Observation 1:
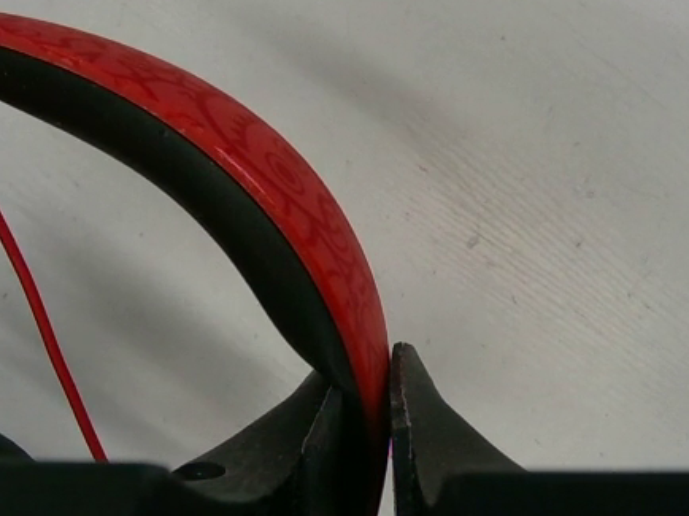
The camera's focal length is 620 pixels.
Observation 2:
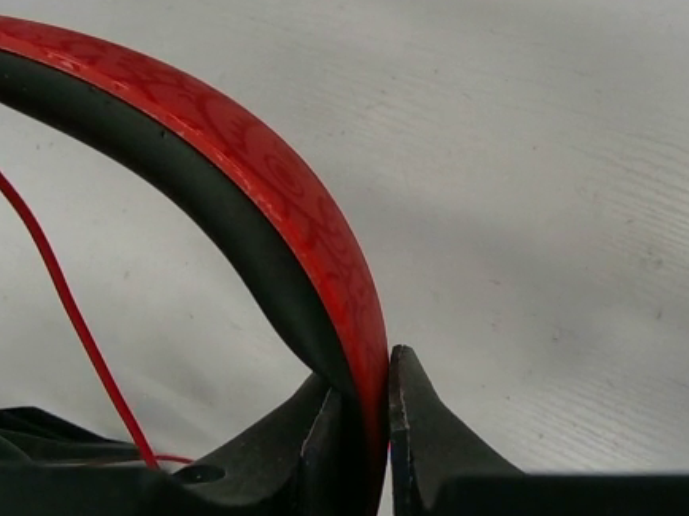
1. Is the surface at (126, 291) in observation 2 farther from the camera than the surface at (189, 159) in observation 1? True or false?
True.
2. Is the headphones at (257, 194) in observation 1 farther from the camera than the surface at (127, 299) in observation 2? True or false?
False.
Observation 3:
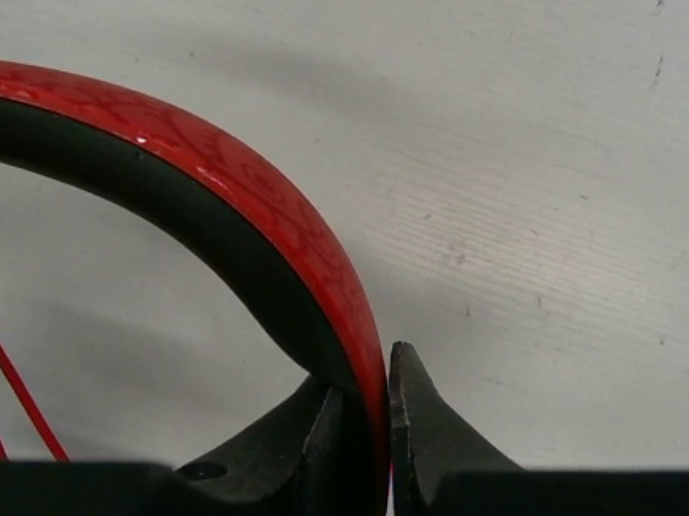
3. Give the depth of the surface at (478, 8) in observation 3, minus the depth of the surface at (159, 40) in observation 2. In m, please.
-0.168 m.
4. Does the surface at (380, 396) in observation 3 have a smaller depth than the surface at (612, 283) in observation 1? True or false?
True.
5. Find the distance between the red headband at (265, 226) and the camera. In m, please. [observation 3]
Roughly 0.103 m.
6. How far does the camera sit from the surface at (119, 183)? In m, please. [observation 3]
Roughly 0.103 m.
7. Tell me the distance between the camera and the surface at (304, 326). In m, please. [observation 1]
Roughly 0.111 m.
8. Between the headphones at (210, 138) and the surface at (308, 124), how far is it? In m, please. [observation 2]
Roughly 0.269 m.
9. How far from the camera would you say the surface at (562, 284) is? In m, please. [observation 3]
Roughly 0.254 m.
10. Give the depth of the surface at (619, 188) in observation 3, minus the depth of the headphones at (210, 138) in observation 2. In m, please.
0.148 m.
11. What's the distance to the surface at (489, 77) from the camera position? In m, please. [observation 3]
Roughly 0.263 m.
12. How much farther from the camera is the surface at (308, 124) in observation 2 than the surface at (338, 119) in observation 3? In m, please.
0.096 m.
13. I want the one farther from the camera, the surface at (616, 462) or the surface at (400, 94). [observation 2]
The surface at (400, 94).
